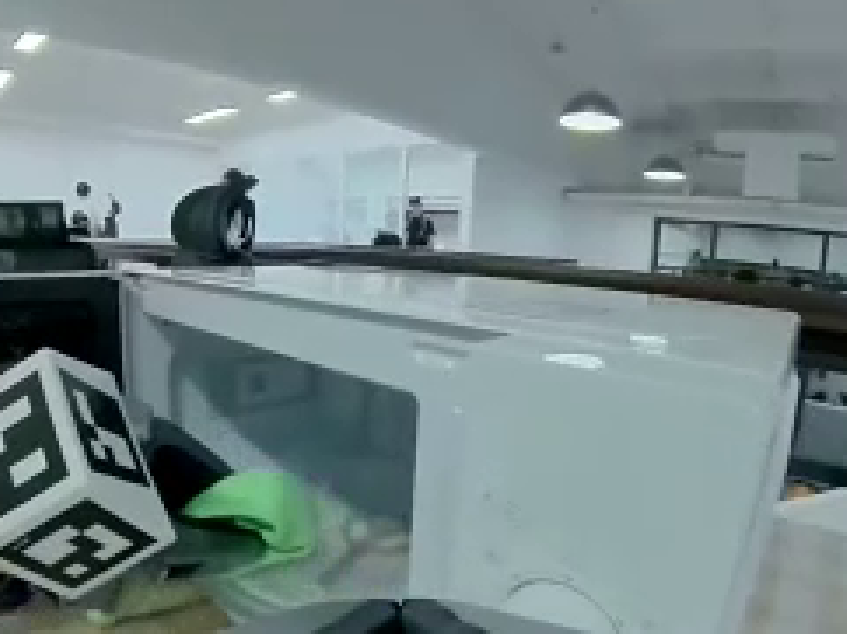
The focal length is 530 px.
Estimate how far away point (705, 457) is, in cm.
11.1
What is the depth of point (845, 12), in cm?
282.3
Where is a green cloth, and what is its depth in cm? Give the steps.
Location: (274, 506)
Edges: (213, 486), (318, 535)
Span in pixels = sqrt((318 - 213)^2 + (535 - 486)^2) = 116 px
True span: about 7.5 cm
Distance = focal length * true span / span in pixels = 530 * 7.5 / 116 = 34.3 cm
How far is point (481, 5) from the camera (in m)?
3.795
